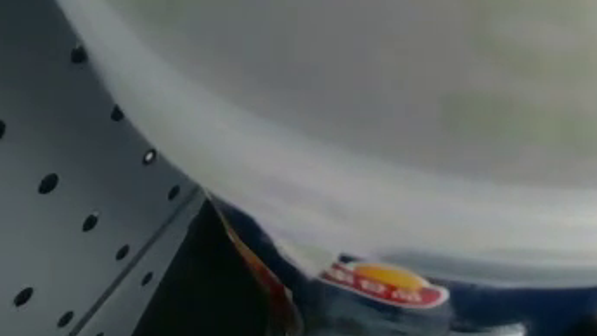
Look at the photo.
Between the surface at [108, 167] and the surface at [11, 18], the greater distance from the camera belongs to the surface at [108, 167].
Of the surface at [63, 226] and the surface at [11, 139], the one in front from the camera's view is the surface at [11, 139].
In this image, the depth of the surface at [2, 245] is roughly 143 mm.
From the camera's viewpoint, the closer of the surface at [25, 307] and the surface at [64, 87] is the surface at [64, 87].
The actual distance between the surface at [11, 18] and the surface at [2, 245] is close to 57 mm.
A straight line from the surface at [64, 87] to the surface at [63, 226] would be 42 mm long.
